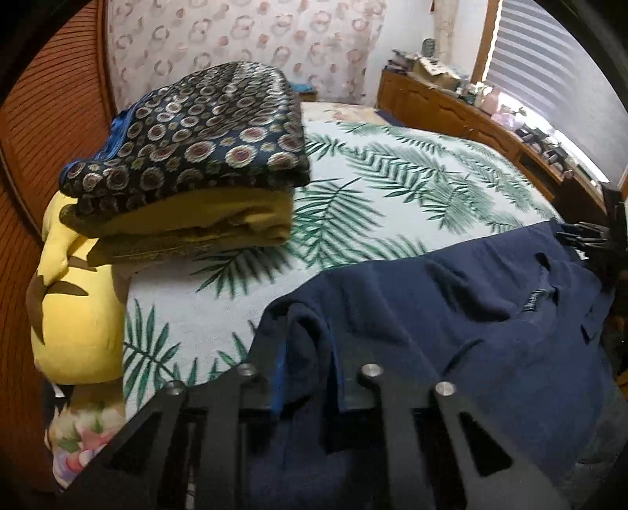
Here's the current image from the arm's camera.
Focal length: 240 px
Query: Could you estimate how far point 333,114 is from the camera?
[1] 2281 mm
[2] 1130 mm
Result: 2
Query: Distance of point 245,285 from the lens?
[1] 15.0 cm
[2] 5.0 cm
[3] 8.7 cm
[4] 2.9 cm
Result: 1
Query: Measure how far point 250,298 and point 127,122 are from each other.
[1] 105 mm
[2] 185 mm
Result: 2
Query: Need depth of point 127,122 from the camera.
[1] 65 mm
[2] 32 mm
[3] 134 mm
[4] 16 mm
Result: 3
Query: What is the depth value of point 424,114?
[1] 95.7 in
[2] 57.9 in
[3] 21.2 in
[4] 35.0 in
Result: 2
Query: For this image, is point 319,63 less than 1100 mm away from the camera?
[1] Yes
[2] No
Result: 2
